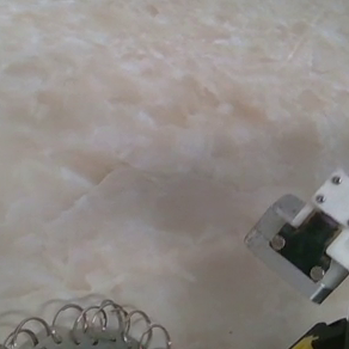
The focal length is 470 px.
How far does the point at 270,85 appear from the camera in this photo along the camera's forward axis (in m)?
0.459

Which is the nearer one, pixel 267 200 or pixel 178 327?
pixel 178 327

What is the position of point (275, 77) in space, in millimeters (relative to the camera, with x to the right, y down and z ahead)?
(99, -96, 471)

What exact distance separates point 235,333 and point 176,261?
0.189ft

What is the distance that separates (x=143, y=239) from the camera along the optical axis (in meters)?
0.306

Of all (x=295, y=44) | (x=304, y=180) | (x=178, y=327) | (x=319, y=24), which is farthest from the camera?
(x=319, y=24)

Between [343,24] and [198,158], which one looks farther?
[343,24]

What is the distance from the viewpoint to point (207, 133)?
38.7 centimetres

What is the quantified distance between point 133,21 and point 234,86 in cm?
11.2

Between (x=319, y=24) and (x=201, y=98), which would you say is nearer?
(x=201, y=98)

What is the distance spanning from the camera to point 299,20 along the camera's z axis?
55.6 cm

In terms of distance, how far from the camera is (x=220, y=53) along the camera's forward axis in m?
0.460

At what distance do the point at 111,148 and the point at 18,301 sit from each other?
0.429 feet

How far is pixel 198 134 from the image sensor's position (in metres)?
0.382

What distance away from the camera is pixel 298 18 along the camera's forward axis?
22.00 inches

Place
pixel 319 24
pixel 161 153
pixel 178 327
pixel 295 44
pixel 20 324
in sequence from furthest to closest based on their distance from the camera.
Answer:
1. pixel 319 24
2. pixel 295 44
3. pixel 161 153
4. pixel 178 327
5. pixel 20 324

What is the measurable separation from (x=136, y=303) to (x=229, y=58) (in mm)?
273

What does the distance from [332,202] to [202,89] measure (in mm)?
254

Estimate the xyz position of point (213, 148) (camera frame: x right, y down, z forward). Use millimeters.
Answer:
(31, -21, 379)

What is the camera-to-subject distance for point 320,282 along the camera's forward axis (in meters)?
0.189

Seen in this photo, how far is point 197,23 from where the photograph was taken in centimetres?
47.6

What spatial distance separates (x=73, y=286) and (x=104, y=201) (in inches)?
2.52

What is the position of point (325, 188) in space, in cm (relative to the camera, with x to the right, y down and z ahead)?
(5.7, 0.5, 18.2)
